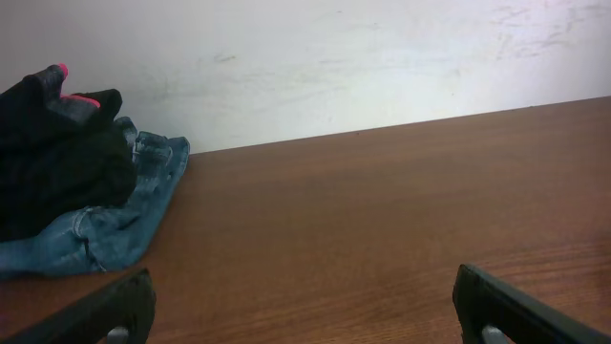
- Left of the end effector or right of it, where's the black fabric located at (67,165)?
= left
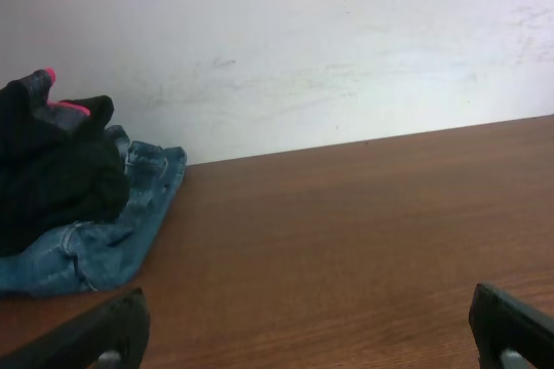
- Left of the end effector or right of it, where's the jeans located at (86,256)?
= left
